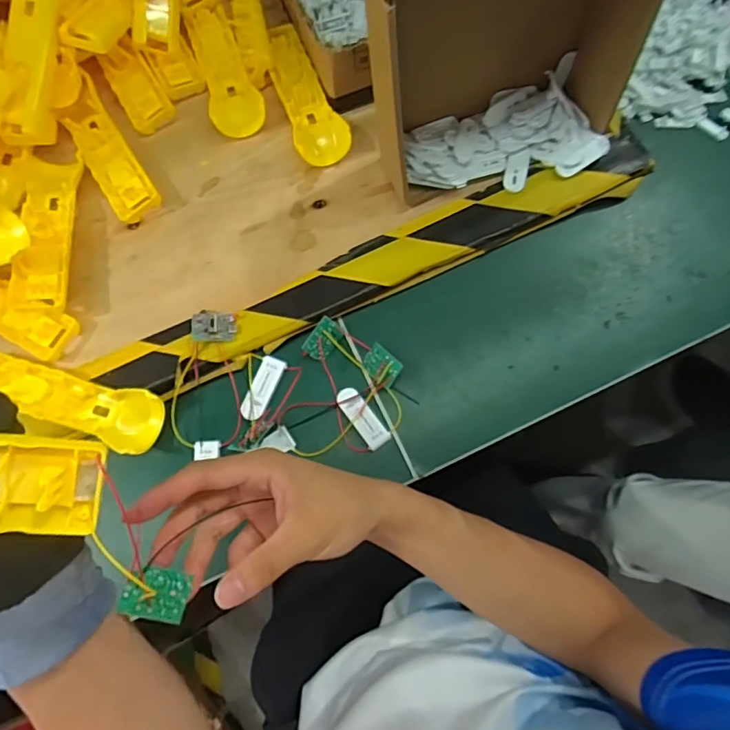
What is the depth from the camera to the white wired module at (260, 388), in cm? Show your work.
Opposite edges: (276, 358), (247, 420)
Real size parallel to the image plane ~ 6.0 cm
Size in pixels = sqrt((276 - 247)**2 + (420 - 358)**2) = 68 px
Focal length ~ 520 px
Depth = focal length * real size / size in pixels = 520 * 6.0 / 68 = 45.9 cm
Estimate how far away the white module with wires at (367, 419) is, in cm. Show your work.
Opposite edges: (342, 389), (383, 445)
Real size parallel to the image plane ~ 6.0 cm
Size in pixels = sqrt((383 - 342)**2 + (445 - 389)**2) = 69 px
Depth = focal length * real size / size in pixels = 520 * 6.0 / 69 = 45.2 cm
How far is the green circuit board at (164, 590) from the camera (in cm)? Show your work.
Opposite edges: (119, 596), (190, 596)
Real size parallel to the image plane ~ 3.9 cm
Size in pixels = 190 - 119 = 71 px
Depth = focal length * real size / size in pixels = 520 * 3.9 / 71 = 28.6 cm
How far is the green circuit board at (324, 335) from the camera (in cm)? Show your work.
Opposite edges: (335, 321), (309, 358)
Real size parallel to the image plane ~ 4.0 cm
Size in pixels = sqrt((335 - 309)**2 + (358 - 321)**2) = 45 px
Depth = focal length * real size / size in pixels = 520 * 4.0 / 45 = 46.2 cm
